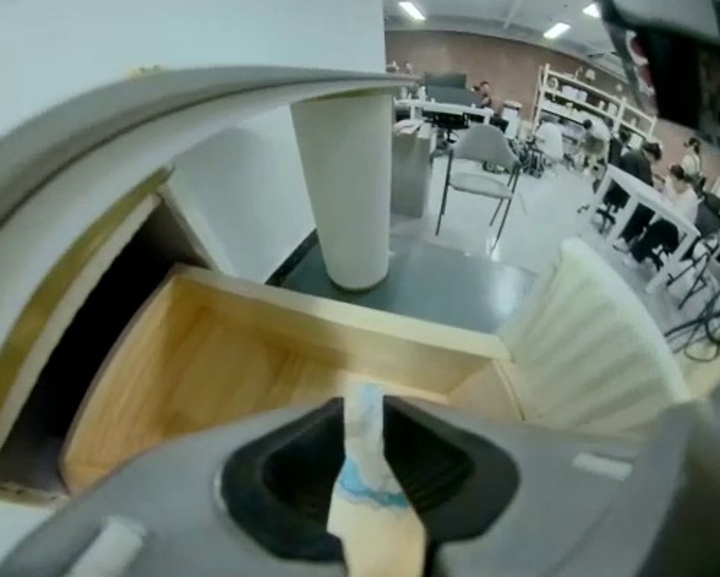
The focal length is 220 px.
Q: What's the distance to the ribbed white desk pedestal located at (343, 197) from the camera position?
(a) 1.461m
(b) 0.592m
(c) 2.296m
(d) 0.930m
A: b
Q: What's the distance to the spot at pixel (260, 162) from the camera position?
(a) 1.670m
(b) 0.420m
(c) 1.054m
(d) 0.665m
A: d
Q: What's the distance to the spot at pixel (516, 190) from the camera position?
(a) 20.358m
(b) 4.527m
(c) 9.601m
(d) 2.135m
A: d
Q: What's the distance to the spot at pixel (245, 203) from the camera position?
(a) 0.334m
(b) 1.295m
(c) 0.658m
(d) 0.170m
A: c
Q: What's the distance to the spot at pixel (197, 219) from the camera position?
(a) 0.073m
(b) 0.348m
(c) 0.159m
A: c
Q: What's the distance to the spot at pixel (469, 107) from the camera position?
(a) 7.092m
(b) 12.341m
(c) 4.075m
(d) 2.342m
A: d
